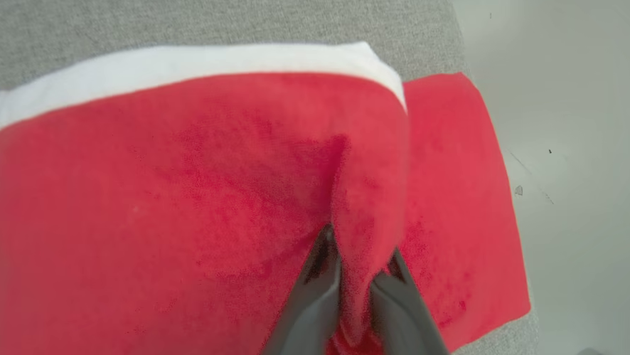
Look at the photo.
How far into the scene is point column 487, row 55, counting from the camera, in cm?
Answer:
Its depth is about 59.6 cm.
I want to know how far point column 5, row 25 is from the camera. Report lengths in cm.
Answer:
I'd say 16.9 cm.
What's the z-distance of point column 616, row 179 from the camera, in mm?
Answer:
Approximately 583 mm.
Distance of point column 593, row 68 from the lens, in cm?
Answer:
Estimated at 60.0 cm.
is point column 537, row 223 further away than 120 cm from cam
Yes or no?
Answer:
No
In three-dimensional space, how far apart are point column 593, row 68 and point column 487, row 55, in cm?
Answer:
The distance is about 20.3 cm.
